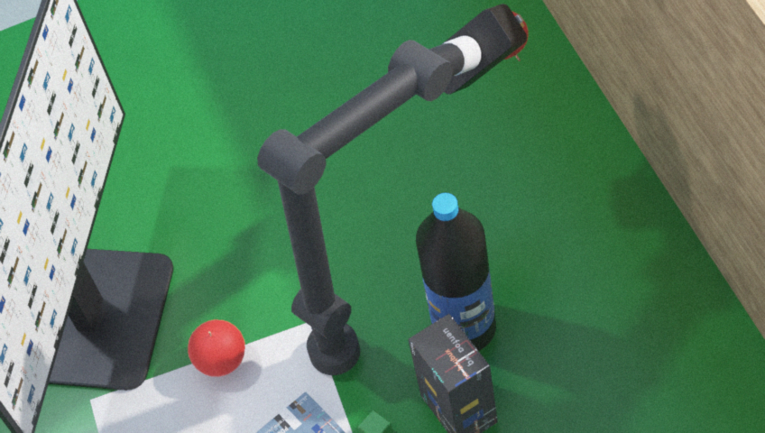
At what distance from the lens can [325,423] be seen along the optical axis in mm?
2124

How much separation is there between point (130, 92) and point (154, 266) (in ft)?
1.108

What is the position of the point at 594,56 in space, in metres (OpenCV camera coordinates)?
(0.314, -0.237, 2.352)

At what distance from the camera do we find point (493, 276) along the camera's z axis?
223.3 centimetres

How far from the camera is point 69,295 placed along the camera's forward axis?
2125 mm

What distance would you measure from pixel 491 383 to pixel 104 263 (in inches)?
25.06

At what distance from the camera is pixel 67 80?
2071 millimetres

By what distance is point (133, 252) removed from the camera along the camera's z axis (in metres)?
2.317

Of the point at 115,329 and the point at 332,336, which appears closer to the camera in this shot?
the point at 332,336

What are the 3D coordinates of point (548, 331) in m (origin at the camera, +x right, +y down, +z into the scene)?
(0.227, 0.158, 2.176)

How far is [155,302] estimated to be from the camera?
7.432 feet

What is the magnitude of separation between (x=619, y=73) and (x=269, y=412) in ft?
2.265

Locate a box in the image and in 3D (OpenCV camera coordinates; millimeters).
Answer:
[454,378], at (89, 201, 1970)

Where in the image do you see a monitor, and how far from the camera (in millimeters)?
(56,225), 2064 millimeters

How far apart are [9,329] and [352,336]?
0.475 metres

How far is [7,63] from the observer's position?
2.558 m

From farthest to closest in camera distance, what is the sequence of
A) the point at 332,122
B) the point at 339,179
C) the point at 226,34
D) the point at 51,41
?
the point at 226,34, the point at 339,179, the point at 51,41, the point at 332,122

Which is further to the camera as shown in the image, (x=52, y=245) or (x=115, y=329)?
(x=115, y=329)

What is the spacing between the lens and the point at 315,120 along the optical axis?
242.0 cm
